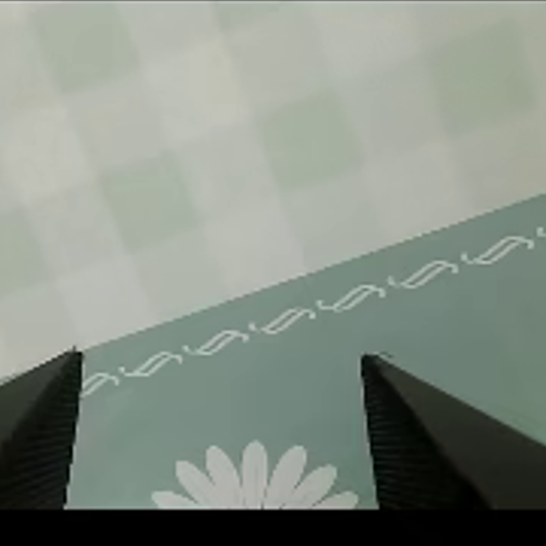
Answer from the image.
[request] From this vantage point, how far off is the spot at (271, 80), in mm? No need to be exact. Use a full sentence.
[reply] The distance from the camera to the spot at (271, 80) comes out to 326 millimetres.
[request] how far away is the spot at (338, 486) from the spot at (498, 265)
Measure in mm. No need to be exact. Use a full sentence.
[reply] The distance of the spot at (498, 265) from the spot at (338, 486) is about 140 millimetres.
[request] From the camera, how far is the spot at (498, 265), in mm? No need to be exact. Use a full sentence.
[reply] Seen from the camera, the spot at (498, 265) lies at a depth of 348 millimetres.
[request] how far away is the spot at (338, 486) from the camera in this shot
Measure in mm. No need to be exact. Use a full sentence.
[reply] Measured from the camera, the spot at (338, 486) is 382 millimetres away.
